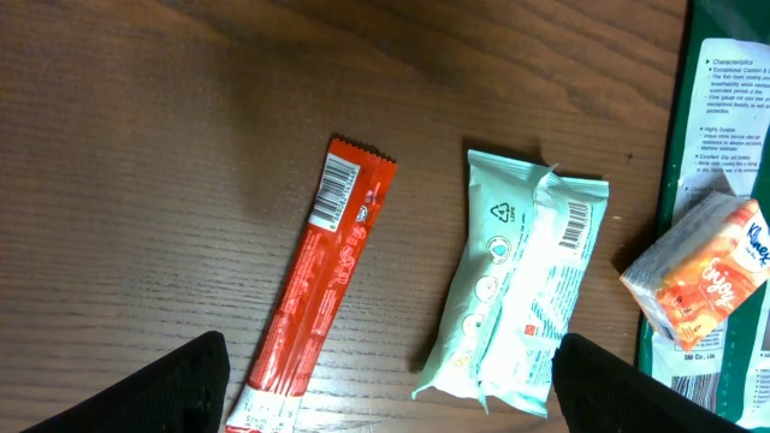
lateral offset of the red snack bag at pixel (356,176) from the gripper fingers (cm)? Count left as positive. +1.4
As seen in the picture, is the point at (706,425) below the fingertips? yes
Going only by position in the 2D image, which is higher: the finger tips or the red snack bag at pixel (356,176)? the red snack bag at pixel (356,176)
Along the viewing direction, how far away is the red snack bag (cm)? 18.1
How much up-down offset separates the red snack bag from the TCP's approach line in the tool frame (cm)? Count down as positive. -1.0
